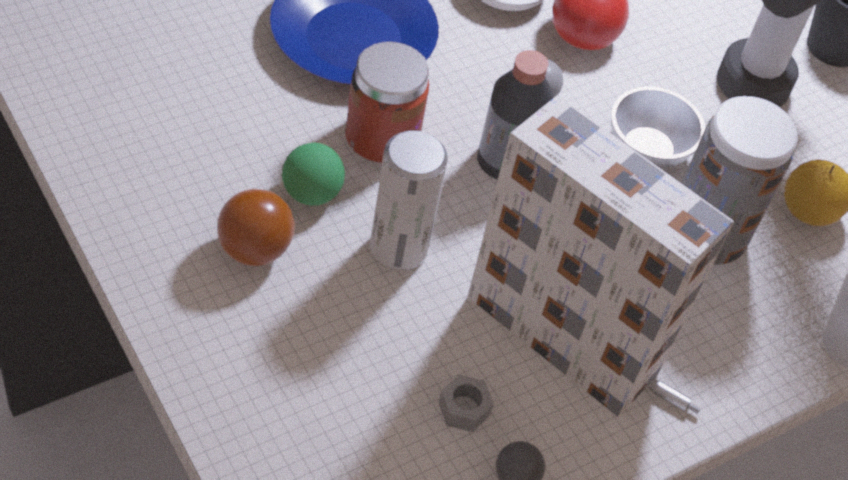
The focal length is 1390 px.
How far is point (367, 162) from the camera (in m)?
1.307
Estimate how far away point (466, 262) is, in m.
1.251
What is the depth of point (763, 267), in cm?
129.1
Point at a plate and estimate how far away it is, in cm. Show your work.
Position in the image: (349, 30)
Edge pixels: (277, 42), (436, 42)
Size in pixels = 436 - 277 = 159 px
Physical size ~ 15.8 cm
Distance from the camera = focal length * physical size / size in pixels = 1390 * 15.8 / 159 = 138.1 cm
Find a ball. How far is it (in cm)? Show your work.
Position in the image: (520, 462)
Edge pixels: (496, 460), (544, 460)
Size in pixels = 544 - 496 = 48 px
Physical size ~ 3.8 cm
Distance from the camera = focal length * physical size / size in pixels = 1390 * 3.8 / 48 = 110.0 cm
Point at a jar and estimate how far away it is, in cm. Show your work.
Position in the image: (742, 166)
Edge pixels: (692, 157), (771, 198)
Size in pixels = sqrt((771 - 692)**2 + (198 - 157)**2) = 89 px
Physical size ~ 7.6 cm
Distance from the camera = focal length * physical size / size in pixels = 1390 * 7.6 / 89 = 118.7 cm
